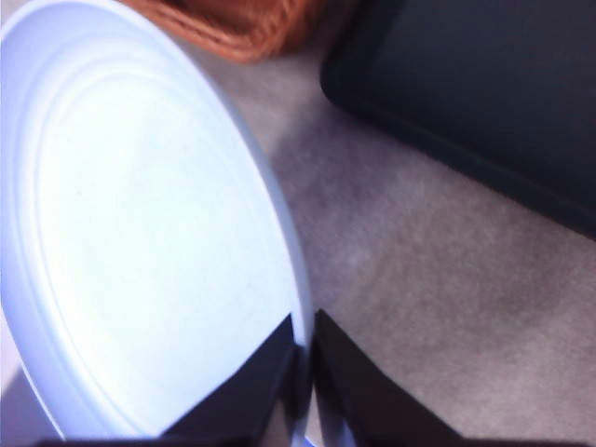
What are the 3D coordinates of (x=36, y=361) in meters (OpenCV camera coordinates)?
(-0.130, 0.068, 0.204)

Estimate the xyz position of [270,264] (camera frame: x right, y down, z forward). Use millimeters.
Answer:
(-11, 13, 128)

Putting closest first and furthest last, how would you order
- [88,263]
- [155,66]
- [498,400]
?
[155,66], [88,263], [498,400]

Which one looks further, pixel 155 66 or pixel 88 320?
pixel 88 320

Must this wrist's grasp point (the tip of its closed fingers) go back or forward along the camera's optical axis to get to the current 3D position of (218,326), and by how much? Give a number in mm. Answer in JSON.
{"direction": "forward", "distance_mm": 26}

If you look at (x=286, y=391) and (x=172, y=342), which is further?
(x=172, y=342)

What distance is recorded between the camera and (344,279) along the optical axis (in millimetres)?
274

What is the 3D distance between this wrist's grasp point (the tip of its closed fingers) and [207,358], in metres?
0.054

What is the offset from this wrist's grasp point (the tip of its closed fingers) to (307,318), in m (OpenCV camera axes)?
(0.000, -0.007, -0.025)

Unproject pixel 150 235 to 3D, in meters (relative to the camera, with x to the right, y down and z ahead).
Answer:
(-0.061, 0.005, 0.164)

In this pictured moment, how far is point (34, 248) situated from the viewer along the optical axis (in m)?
0.205

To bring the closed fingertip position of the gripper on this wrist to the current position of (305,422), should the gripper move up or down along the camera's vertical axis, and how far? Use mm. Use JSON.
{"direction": "down", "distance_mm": 19}

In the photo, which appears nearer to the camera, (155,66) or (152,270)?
(155,66)

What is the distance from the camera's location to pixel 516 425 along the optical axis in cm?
22.2

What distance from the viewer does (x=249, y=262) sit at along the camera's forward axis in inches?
5.27

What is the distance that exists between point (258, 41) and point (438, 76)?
0.113 m

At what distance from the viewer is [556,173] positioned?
22.9 cm

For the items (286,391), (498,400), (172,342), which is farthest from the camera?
(498,400)

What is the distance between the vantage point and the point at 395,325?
0.256 m

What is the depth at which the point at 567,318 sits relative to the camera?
21.9 cm

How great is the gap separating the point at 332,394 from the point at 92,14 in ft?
0.423

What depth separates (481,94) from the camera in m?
0.251

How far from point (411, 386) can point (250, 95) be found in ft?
0.777

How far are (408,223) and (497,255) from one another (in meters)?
0.053

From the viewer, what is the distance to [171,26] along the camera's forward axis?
0.288 meters

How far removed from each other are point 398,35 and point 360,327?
192 millimetres

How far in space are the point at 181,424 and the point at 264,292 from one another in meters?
0.066
